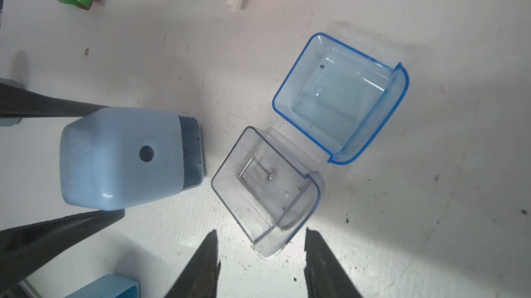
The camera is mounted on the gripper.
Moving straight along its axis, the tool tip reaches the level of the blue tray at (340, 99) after 0.064 meters.
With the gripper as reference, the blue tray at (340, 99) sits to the right.
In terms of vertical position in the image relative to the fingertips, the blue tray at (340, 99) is further up.
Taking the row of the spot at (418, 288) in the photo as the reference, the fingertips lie above it.
